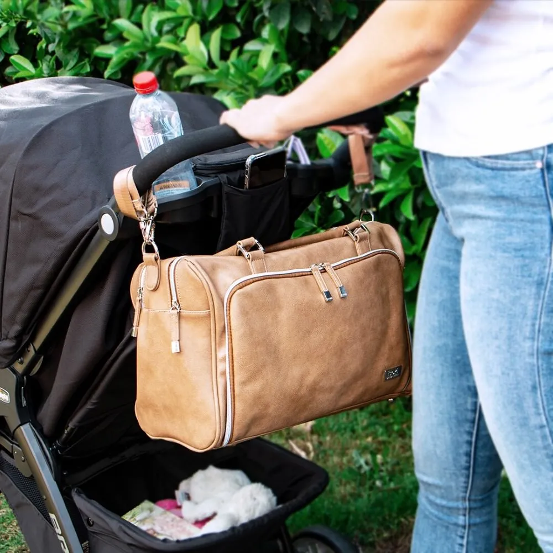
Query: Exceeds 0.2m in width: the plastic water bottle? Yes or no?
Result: no
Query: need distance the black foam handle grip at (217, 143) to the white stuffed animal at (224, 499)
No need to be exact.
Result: 0.8m
